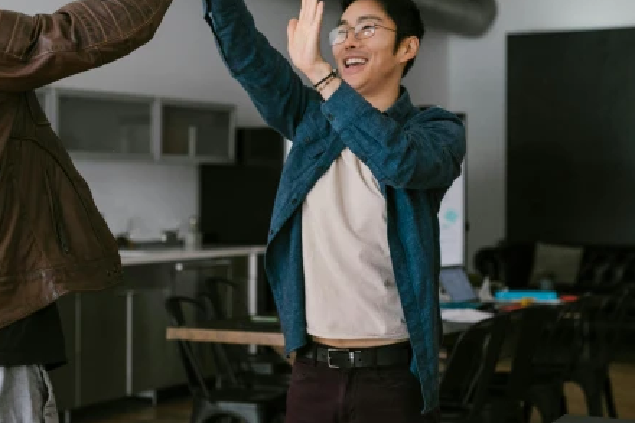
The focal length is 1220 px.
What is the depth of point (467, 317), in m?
5.133
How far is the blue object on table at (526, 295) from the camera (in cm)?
643.0
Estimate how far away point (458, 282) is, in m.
5.785
